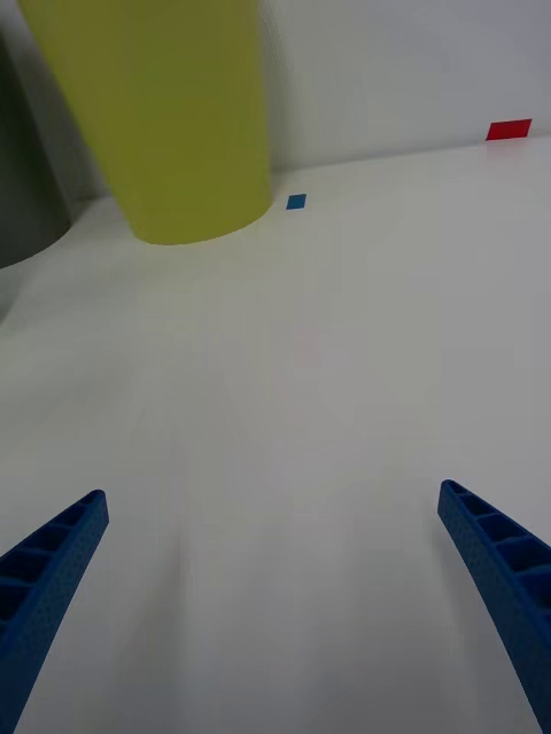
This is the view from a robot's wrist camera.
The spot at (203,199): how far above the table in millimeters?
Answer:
40
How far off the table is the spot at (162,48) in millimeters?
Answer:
157
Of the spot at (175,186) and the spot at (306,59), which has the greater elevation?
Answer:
spot at (306,59)
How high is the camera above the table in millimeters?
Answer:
184
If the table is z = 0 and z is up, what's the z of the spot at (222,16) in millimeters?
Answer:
167
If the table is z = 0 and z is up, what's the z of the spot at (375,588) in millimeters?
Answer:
0
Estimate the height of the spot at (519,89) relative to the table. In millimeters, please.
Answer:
48
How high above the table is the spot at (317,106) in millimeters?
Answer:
64
